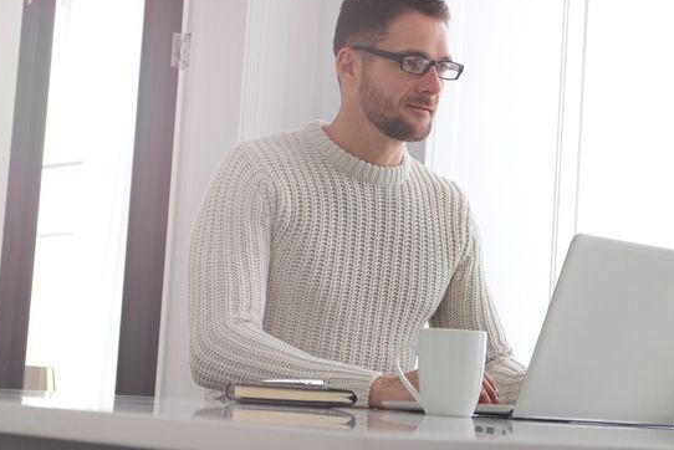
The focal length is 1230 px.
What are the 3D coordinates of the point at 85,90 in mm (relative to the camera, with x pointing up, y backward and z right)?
(500, -4547, -933)

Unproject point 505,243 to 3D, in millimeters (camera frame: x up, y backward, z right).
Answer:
(-51, -3437, 473)

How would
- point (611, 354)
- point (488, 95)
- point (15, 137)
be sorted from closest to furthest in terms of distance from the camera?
point (611, 354) → point (488, 95) → point (15, 137)

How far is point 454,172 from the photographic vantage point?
3.30 metres

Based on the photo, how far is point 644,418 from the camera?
5.31ft

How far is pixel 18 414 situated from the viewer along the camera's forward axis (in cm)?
94

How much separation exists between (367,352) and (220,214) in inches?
15.7

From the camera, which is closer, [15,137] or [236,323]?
[236,323]

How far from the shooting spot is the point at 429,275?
93.5 inches

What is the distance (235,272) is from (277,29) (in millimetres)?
1584

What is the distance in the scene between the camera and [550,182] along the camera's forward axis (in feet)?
11.7

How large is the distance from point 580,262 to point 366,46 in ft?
3.45

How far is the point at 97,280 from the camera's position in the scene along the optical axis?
4.61m

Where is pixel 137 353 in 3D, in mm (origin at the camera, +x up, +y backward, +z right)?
(-383, -3661, -593)

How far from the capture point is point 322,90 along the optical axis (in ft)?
11.6

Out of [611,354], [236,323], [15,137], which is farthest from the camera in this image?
[15,137]

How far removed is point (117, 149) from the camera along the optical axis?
4635mm

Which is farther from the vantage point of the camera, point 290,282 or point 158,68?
point 158,68

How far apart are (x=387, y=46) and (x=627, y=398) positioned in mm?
1019

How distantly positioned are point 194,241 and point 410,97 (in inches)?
20.1

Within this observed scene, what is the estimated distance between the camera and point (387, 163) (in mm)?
2411

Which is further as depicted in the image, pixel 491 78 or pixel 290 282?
pixel 491 78

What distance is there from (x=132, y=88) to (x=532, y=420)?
353 centimetres
